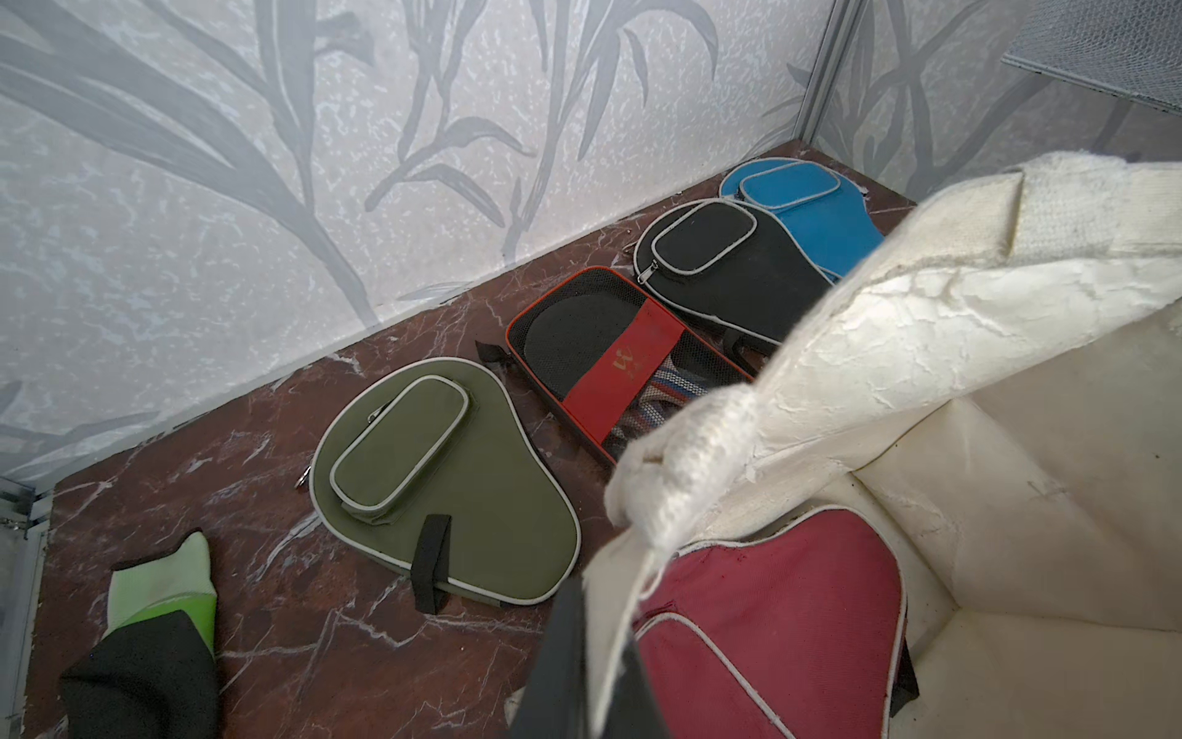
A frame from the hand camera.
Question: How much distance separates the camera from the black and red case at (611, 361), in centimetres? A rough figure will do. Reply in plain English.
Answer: 44 cm, roughly.

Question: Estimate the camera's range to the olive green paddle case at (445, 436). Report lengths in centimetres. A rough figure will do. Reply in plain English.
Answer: That's 41 cm.

